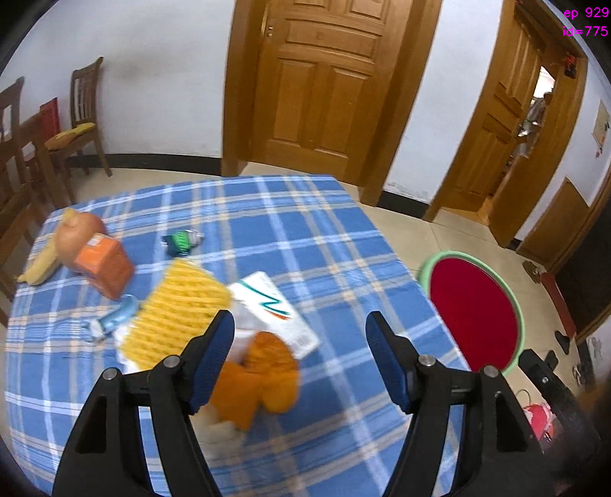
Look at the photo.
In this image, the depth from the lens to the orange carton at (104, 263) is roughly 156 millimeters.
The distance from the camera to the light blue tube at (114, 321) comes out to 164 millimeters.
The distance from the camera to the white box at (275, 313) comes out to 192 millimeters.
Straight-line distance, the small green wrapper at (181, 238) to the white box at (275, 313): 135 millimeters.
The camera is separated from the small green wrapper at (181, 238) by 233 millimeters.
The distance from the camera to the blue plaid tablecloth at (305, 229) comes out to 305 millimeters.
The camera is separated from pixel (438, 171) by 1160 millimeters.
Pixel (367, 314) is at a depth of 229 millimeters.
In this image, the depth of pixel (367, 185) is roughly 1315 millimeters.
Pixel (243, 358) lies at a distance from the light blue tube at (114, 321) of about 142 millimeters.
